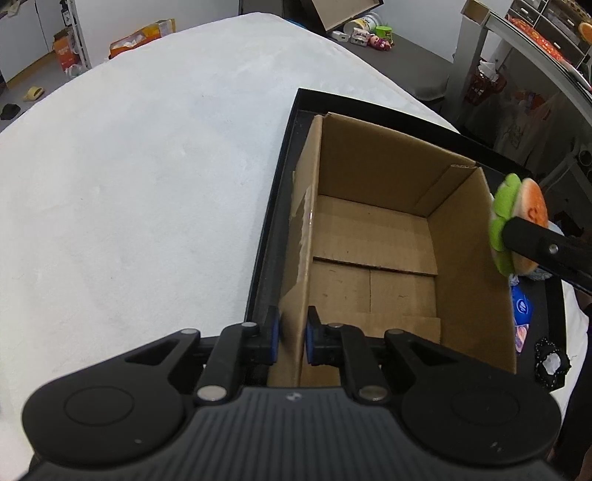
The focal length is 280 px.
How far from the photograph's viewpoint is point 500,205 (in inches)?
4.82

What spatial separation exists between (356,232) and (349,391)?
0.625 ft

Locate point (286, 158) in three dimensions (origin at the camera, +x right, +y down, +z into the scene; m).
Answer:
(-0.006, -0.093, 0.281)

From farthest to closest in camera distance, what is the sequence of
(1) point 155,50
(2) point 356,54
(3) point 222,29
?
(2) point 356,54 → (3) point 222,29 → (1) point 155,50

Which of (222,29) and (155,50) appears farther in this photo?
(222,29)

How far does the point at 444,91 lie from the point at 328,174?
0.520m

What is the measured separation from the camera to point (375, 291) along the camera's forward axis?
22.1 centimetres

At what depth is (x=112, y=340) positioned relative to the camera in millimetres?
181

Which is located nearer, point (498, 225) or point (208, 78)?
point (498, 225)

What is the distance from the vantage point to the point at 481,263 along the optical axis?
17.1 cm

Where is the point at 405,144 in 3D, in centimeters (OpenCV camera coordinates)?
(8.6, -7.8, 18.7)

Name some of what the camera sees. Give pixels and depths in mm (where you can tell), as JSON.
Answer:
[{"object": "burger", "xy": [529, 200]}, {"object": "black tray", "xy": [276, 207]}, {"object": "open cardboard box", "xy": [374, 237], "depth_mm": 241}]

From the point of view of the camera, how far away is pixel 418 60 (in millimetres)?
561

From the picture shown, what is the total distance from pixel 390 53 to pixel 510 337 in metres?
0.716

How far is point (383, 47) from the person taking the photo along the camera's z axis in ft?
1.799

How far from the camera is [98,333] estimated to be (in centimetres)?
18.1

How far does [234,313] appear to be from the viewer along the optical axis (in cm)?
20.7

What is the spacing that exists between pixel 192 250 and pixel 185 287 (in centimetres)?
3.4
